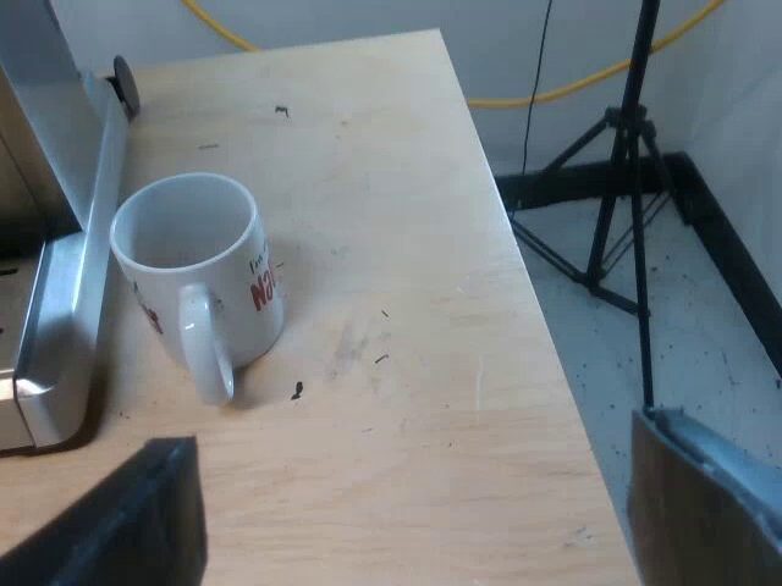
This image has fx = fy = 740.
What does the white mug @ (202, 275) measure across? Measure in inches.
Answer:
3.1 in
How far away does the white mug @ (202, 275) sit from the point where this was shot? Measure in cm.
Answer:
40.3 cm
